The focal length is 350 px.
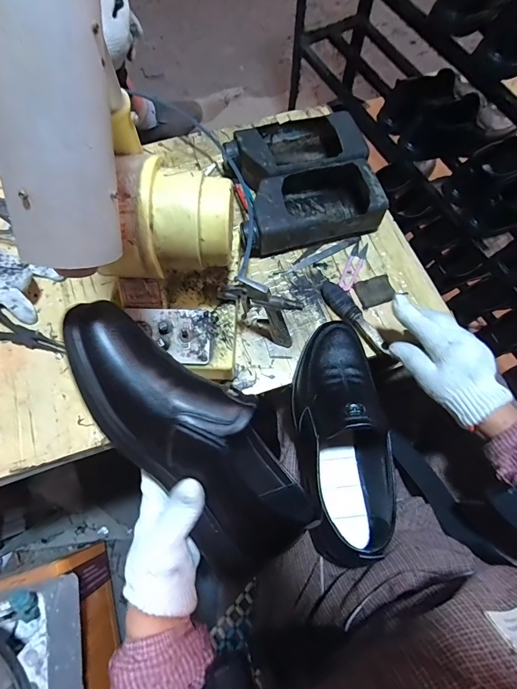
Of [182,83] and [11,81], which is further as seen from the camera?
[182,83]

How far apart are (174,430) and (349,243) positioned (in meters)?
0.431

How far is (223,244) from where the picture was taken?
0.361 m

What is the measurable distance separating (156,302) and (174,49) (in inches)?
65.27

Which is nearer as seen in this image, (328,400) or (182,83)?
(328,400)

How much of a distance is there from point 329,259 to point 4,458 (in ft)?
1.744

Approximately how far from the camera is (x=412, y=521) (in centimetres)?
43.5

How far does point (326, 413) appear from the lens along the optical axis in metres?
0.398

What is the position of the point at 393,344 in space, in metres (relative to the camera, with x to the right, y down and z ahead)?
(0.167, 0.000, 0.438)

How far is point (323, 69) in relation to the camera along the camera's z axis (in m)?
0.925

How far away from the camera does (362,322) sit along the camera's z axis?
505 millimetres

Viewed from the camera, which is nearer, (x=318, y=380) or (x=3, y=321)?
(x=318, y=380)

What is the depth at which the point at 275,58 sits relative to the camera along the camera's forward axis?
5.056 feet

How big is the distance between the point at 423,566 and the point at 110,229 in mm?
418

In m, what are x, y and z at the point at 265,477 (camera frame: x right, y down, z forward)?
(0.007, 0.136, 0.364)

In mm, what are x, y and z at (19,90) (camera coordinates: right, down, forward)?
(-118, -126, 176)

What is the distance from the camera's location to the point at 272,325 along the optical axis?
473mm

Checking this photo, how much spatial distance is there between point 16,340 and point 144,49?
5.235ft

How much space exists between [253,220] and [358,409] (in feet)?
1.010

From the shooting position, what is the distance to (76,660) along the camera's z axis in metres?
0.571

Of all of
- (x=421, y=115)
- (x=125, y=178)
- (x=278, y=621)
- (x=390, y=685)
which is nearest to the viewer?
(x=390, y=685)

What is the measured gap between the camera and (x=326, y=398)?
412mm

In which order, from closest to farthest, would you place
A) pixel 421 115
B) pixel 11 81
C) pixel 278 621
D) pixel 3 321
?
pixel 11 81, pixel 278 621, pixel 3 321, pixel 421 115
